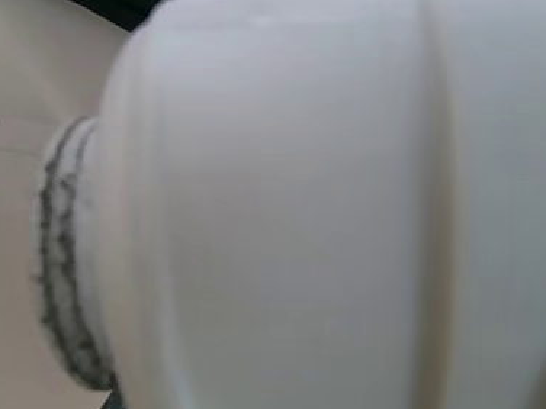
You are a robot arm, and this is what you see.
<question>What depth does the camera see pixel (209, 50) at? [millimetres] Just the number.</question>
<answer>64</answer>
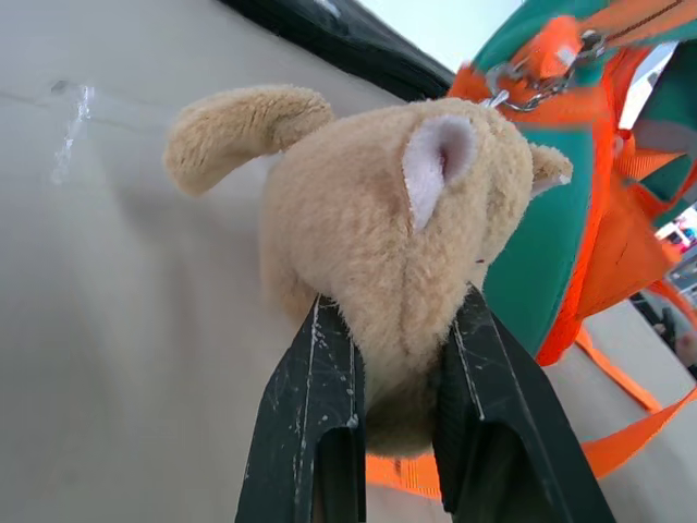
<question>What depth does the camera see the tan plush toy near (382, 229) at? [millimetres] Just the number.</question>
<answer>68</answer>
